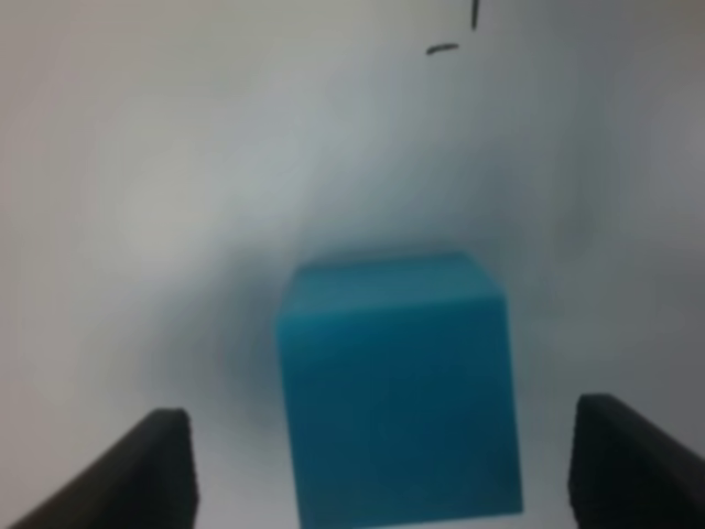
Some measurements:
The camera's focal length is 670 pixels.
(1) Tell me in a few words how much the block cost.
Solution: Can't tell from the photo.
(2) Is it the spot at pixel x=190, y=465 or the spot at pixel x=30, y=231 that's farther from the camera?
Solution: The spot at pixel x=30, y=231.
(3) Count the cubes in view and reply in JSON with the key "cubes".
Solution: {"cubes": 1}
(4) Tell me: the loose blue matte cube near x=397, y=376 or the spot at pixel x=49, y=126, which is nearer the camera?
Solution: The loose blue matte cube near x=397, y=376.
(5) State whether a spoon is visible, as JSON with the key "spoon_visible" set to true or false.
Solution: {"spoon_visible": false}
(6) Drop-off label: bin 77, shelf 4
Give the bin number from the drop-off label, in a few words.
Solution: Bin 77
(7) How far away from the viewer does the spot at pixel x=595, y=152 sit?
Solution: About 152 mm.
